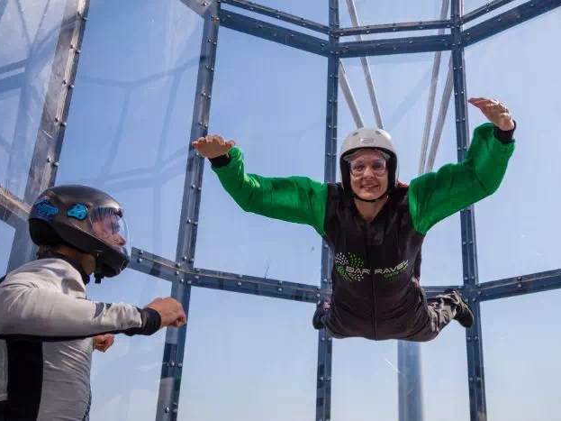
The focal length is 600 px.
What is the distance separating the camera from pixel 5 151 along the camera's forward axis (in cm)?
334

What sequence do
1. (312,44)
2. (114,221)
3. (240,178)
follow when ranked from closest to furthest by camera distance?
(114,221) → (240,178) → (312,44)

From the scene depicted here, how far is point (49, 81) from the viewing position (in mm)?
3845

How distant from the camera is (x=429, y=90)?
5.69 meters

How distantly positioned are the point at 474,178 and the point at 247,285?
250 centimetres

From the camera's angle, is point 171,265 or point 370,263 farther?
point 171,265

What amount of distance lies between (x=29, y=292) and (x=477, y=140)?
2.08 metres

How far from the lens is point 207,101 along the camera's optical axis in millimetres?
5167

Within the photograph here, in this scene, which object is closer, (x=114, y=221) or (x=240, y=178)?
(x=114, y=221)

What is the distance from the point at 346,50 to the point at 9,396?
4.87 metres

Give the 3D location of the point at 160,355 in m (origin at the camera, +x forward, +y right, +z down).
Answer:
(4.46, -0.90, 1.09)

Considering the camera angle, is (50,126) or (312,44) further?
(312,44)

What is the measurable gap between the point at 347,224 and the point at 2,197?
191 centimetres

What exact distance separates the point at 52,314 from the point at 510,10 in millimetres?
5042

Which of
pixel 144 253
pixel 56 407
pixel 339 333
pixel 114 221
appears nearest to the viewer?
pixel 56 407

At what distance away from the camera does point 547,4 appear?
5133 millimetres

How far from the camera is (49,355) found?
165 centimetres

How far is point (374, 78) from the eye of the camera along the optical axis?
5766 mm

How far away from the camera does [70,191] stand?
6.58ft

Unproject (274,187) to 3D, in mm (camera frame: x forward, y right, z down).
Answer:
(3015, -32, -114)

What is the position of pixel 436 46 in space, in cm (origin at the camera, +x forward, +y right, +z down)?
(570, 149, -157)

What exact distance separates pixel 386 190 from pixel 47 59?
92.4 inches

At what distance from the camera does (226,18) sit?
215 inches
